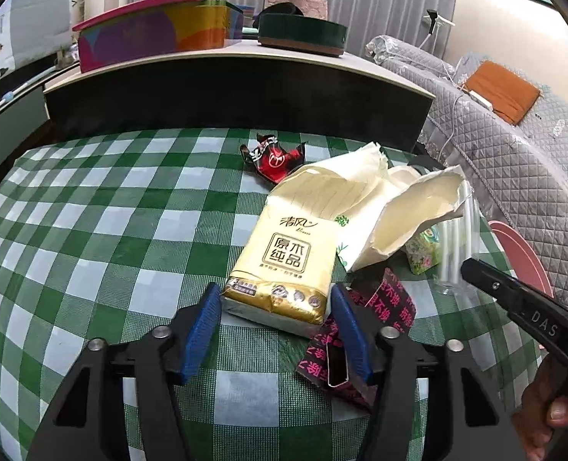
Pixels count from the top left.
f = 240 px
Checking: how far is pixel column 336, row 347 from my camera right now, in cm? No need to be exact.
10 centimeters.
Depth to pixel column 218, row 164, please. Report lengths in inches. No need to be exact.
9 inches.
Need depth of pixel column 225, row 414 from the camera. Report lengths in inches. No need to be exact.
3 inches.
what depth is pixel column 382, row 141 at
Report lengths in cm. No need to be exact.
29 centimeters.
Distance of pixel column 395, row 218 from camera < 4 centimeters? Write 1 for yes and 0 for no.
0
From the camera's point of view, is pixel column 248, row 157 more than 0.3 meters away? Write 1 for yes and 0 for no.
0
